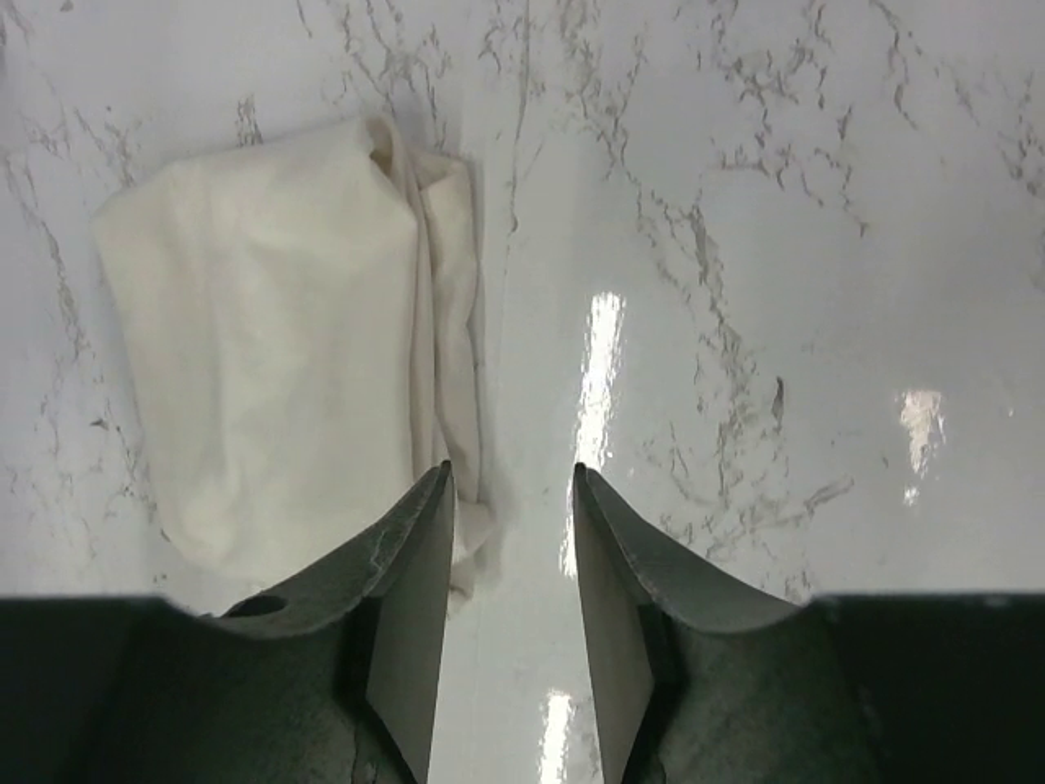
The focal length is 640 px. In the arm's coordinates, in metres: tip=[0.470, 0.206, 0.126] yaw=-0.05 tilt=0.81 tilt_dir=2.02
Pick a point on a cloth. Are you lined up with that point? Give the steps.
Cloth: pixel (291, 276)
Going straight down, the gripper lands at: (644, 400)
Gap right in the picture ≈ -0.156 m
Gap up in the picture ≈ 0.049 m
Picture right, in the arm's axes = (cos(yaw), sin(yaw)) = (cos(-0.05), sin(-0.05)) = (0.999, -0.050)
Picture up, in the arm's axes = (-sin(yaw), cos(yaw)) = (0.050, 0.999)
Move = gap right × picture right + gap up × picture up = -0.156 × (0.999, -0.050) + 0.049 × (0.050, 0.999) = (-0.153, 0.057) m
Goal = tip + move = (0.470, 0.206) + (-0.153, 0.057) = (0.317, 0.263) m
Distance to move = √((-0.153)² + 0.057²) = 0.163 m
Lined up (within 0.02 m)? 0.163 ≥ 0.02, so no
